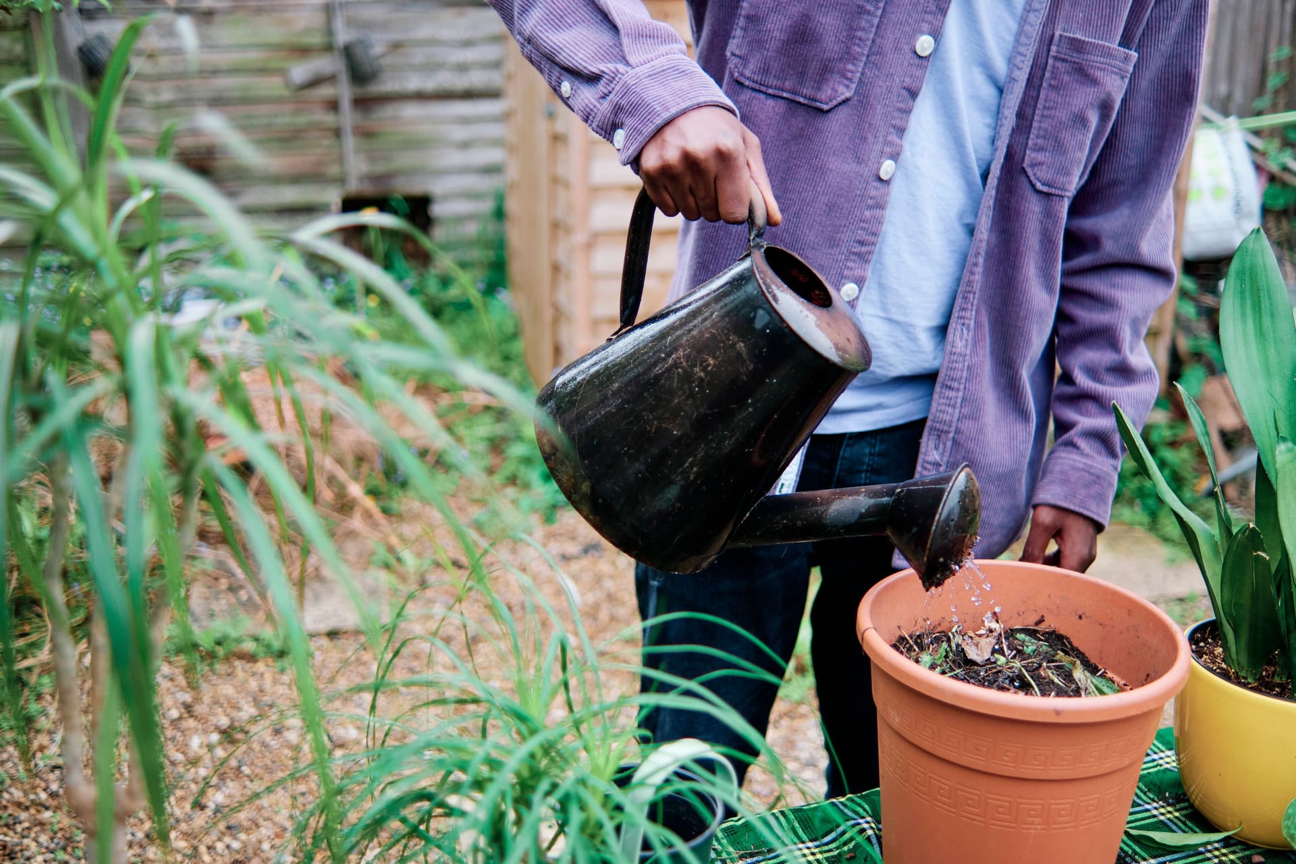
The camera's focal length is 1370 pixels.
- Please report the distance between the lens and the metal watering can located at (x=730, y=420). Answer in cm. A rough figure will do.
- Estimated at 101 centimetres.
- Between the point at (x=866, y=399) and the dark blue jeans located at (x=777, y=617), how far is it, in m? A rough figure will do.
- I'd say 0.24 metres.
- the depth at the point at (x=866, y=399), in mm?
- Roughly 1386 millimetres from the viewpoint.
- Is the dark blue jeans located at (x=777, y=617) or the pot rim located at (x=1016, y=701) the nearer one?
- That would be the pot rim.
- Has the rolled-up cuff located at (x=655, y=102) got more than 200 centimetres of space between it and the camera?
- no
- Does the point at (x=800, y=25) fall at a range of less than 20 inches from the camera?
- no
